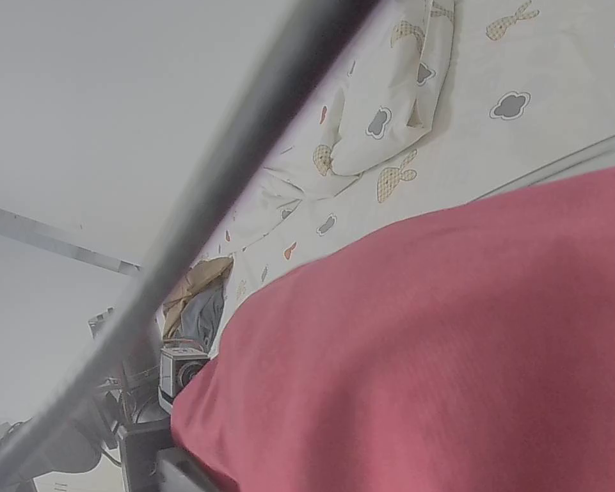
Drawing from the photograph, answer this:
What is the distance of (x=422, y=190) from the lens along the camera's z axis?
0.388 meters

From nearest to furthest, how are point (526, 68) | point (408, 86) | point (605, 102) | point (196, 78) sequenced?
point (605, 102)
point (526, 68)
point (408, 86)
point (196, 78)

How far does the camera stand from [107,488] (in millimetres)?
2311

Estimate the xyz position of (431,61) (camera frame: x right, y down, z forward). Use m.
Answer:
(0.164, -0.276, 0.447)

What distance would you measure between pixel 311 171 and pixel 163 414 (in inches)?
18.07

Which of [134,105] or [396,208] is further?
[134,105]

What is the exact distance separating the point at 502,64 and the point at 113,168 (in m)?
1.863

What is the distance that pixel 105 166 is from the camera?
5.600 ft

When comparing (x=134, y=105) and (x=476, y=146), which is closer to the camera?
(x=476, y=146)

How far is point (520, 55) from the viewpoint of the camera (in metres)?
0.329

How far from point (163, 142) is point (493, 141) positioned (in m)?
1.502

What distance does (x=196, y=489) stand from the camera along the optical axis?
0.493ft

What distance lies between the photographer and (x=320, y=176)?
572 mm

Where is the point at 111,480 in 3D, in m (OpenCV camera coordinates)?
(-1.881, 1.912, 2.366)

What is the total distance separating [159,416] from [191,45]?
1.198 metres

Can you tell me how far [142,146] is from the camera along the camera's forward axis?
1551 millimetres

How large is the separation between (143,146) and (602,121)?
1.715 m

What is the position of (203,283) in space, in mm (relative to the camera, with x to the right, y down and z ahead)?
(-356, 116, 1137)

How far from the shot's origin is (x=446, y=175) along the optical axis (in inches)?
14.15

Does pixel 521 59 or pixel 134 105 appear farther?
pixel 134 105

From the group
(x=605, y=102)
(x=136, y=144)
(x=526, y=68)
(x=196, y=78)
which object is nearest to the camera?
(x=605, y=102)

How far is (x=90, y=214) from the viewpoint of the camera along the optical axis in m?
2.164
